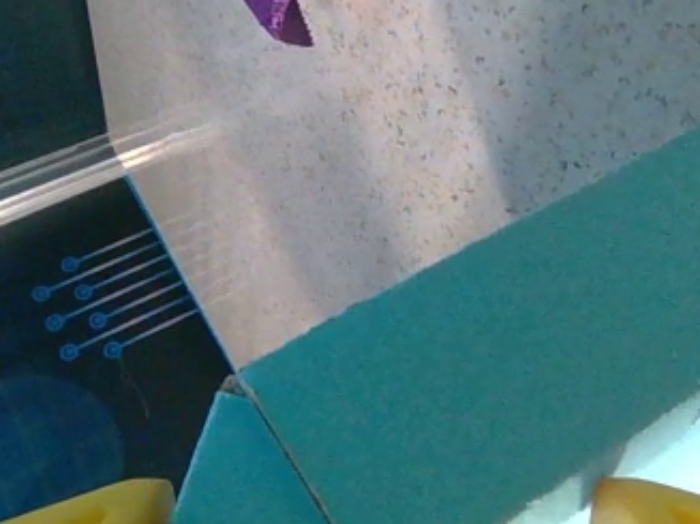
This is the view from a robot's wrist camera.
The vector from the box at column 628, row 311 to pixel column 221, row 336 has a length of 75 cm.
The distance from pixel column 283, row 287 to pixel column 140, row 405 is 37 cm.
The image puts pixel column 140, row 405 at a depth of 86 cm.
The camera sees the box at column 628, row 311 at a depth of 9 cm.
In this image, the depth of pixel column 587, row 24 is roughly 21 cm.
